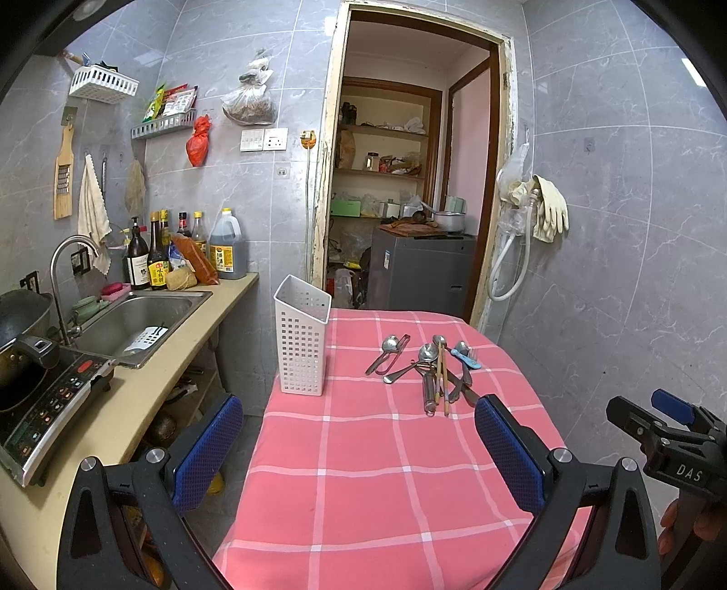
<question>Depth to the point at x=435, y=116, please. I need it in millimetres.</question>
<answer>1793 millimetres</answer>
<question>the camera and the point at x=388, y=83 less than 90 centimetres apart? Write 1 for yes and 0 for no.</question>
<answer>0</answer>
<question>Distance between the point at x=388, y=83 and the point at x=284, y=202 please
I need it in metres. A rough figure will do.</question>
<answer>1.72 metres</answer>
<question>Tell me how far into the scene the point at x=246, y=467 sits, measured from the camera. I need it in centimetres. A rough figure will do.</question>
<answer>100 centimetres</answer>
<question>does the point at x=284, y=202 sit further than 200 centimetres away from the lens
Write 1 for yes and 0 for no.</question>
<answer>0</answer>
